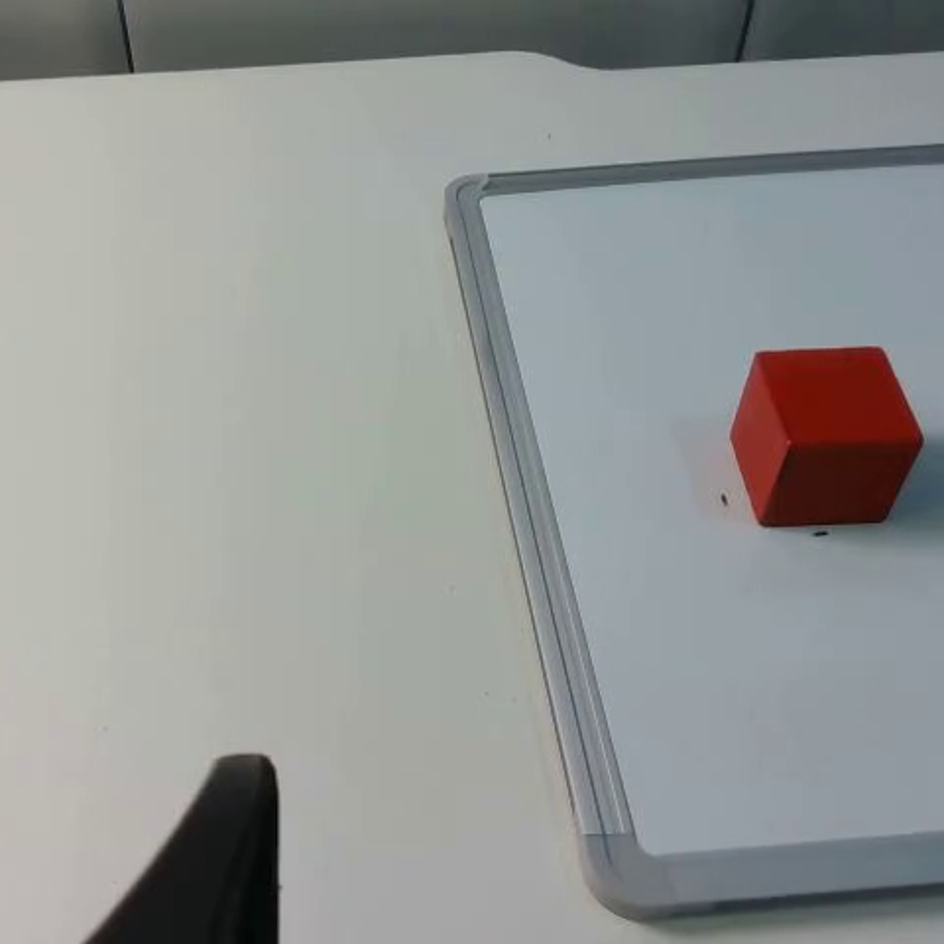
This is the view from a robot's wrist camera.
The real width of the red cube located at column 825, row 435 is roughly 7 cm.
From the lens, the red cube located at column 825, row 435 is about 44 cm away.
